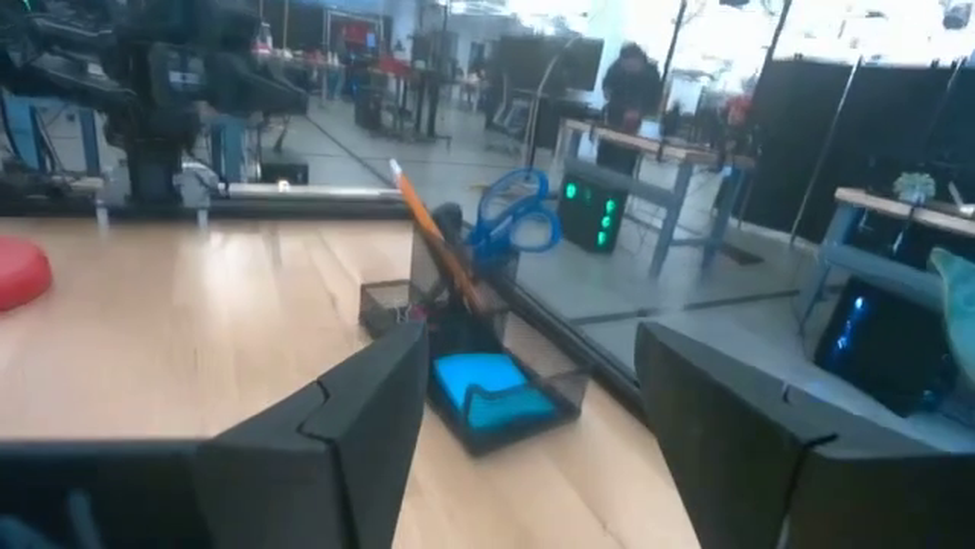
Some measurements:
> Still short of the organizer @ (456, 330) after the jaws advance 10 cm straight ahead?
Yes
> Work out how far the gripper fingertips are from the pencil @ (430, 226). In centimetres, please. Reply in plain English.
35.8 cm in a straight line.
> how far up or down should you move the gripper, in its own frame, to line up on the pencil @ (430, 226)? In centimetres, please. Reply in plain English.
For the arm to point straight at the pencil @ (430, 226), its up/down shift in the gripper frame is 6.5 cm down.
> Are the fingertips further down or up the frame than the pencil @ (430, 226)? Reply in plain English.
The fingertips are further down in the frame.
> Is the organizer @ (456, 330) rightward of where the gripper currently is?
No
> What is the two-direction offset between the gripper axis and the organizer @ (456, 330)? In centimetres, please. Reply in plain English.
It's 3.6 cm left and 13.8 cm down in the gripper's frame.
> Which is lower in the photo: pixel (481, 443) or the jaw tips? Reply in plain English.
Pixel (481, 443) is lower in the photo.
